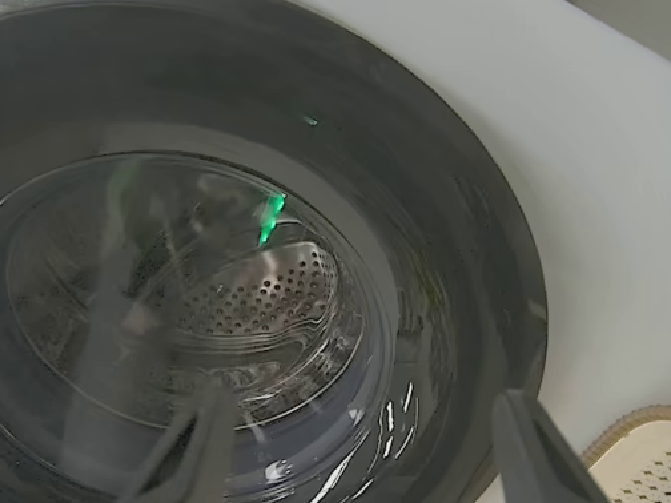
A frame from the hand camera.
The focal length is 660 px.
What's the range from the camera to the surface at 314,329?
It's roughly 49.1 centimetres from the lens.

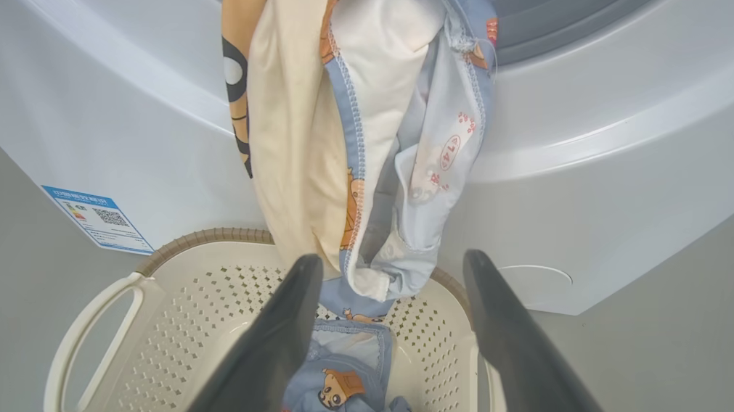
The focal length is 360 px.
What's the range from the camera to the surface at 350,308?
It's roughly 27.3 centimetres from the lens.

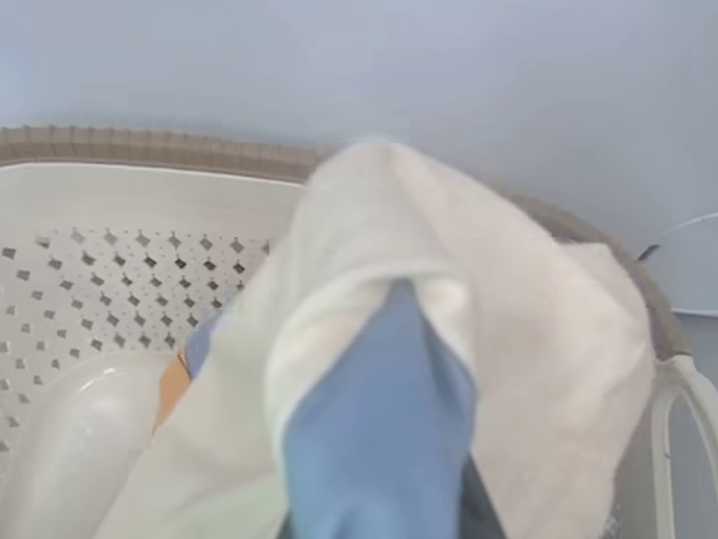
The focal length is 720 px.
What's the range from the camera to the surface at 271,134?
It's roughly 26.5 centimetres from the lens.

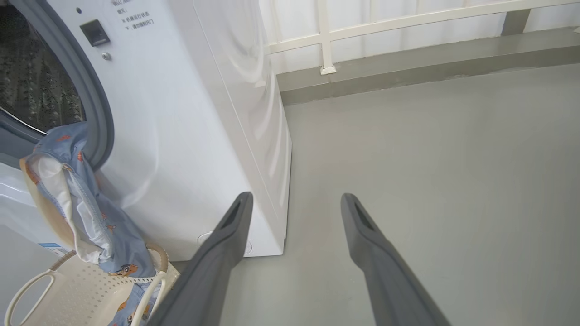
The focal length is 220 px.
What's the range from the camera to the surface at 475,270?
It's roughly 37.6 centimetres from the lens.

